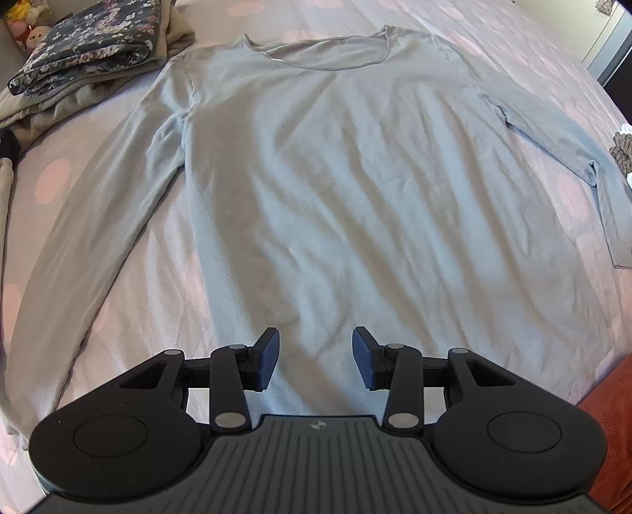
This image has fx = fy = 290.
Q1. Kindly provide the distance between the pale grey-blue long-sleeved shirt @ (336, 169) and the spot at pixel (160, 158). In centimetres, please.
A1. My estimate is 18.0 cm.

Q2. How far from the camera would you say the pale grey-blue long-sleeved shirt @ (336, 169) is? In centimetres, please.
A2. It's about 25.7 cm away.

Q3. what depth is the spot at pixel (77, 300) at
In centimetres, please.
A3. 20.5 cm.

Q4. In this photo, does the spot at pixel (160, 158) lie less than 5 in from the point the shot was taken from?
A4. no

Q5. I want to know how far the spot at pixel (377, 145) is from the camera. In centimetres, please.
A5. Maybe 27.0 cm.

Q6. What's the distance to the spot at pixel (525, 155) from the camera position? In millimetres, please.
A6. Around 290 mm.

